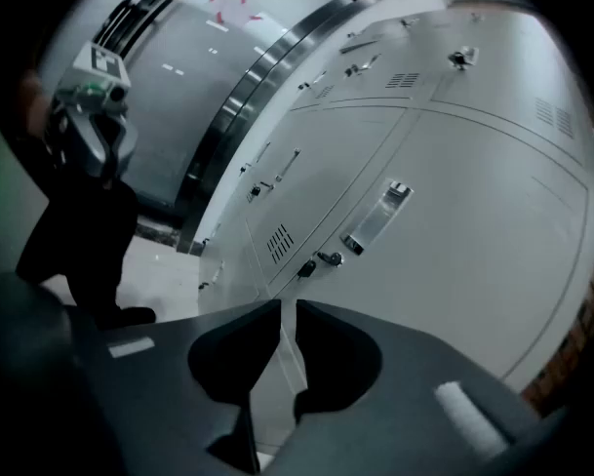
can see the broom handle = NO
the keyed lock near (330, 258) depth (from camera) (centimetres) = 21.0
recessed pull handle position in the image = (377, 218)
